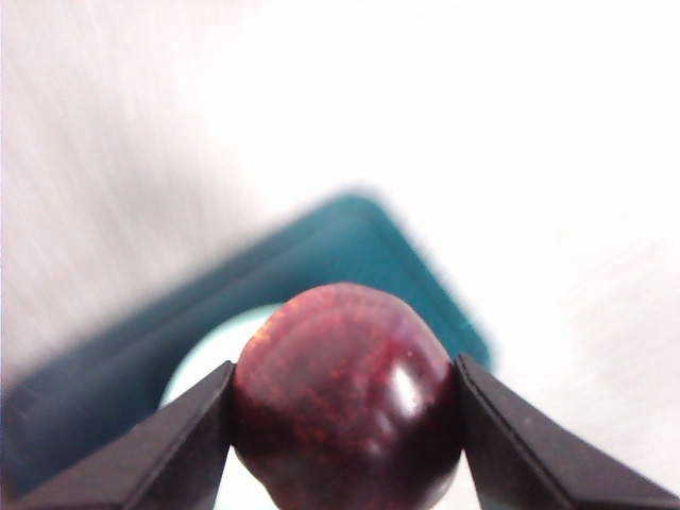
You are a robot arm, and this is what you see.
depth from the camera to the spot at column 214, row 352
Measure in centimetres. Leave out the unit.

25.1

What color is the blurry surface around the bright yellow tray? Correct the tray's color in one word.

Teal.

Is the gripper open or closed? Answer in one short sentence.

The gripper is partly open, with its fingers closed around an object.

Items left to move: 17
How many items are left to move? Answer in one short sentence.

There are 17 items left to move.

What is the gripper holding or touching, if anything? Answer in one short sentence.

The gripper is holding a shiny, dark red, round fruit that looks like a plum.

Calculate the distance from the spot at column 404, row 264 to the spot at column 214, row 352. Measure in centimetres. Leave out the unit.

13.4

